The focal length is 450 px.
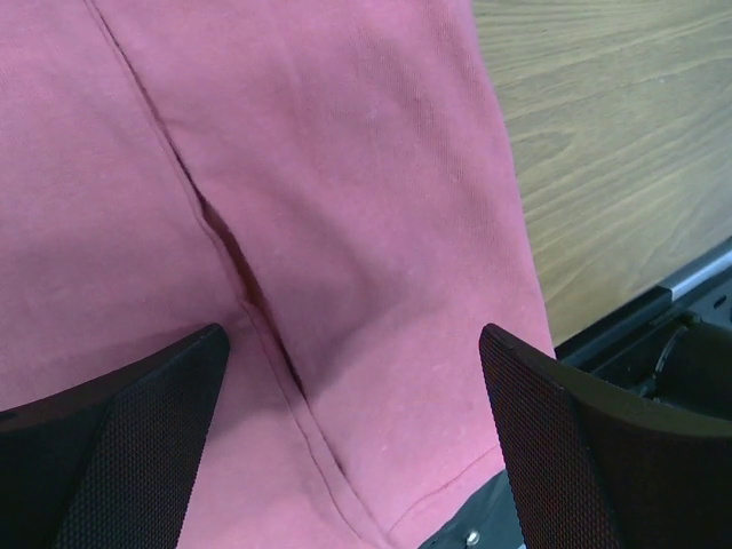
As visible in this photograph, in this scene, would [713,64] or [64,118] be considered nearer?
[64,118]

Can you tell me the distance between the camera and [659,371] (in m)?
0.29

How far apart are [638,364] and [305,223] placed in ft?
0.80

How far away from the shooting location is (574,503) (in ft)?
0.27

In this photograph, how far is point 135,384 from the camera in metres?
0.09

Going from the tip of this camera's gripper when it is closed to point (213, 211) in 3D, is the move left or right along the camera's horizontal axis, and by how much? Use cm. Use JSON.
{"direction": "left", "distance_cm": 4.3}

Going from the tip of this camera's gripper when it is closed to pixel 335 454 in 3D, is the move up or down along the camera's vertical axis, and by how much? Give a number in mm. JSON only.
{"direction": "down", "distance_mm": 57}

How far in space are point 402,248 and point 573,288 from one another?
4.68 inches

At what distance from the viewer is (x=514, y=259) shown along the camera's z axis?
0.21 metres

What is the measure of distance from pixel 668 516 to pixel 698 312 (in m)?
0.31

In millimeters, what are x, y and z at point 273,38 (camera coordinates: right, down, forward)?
(-29, -73, 135)

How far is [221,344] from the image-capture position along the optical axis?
0.14 meters

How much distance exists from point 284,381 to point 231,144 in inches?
3.46

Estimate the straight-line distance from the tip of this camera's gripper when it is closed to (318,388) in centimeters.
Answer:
4.2

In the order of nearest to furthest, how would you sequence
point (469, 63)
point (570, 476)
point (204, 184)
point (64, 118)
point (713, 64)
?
point (570, 476) → point (64, 118) → point (204, 184) → point (469, 63) → point (713, 64)

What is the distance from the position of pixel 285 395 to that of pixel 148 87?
0.374ft

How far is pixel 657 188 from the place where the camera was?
10.06 inches

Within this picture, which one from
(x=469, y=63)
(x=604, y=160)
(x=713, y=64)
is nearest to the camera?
(x=469, y=63)

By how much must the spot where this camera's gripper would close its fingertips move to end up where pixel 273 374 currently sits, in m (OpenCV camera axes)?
(-0.029, 0.017, 0.019)

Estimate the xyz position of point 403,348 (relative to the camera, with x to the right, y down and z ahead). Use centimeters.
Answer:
(1.5, 3.0, 19.6)

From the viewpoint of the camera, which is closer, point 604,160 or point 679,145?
point 604,160

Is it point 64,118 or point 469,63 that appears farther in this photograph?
point 469,63

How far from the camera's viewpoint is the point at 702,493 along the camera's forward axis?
53 mm

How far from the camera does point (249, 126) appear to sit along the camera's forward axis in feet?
0.46

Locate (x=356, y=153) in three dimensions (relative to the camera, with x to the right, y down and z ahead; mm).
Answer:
(-5, -45, 159)

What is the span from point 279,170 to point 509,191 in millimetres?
106

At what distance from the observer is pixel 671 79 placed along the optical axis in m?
0.23
